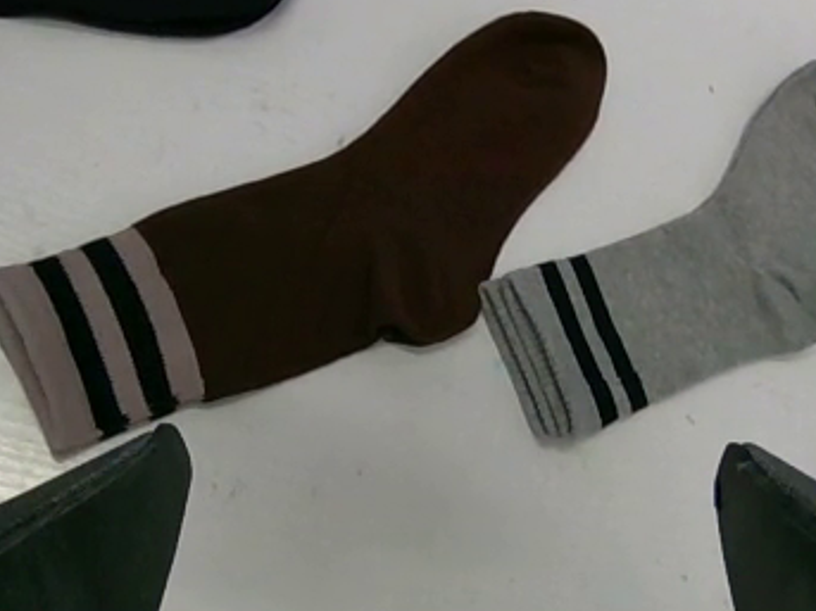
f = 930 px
Q: Which half of the photo, right or left, would you crop off to keep the grey sock at pixel (614, 329)?
A: Left
Q: Would a gripper moving from the dark striped cuff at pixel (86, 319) to the grey sock at pixel (614, 329) need to go leftward in the frame?
A: No
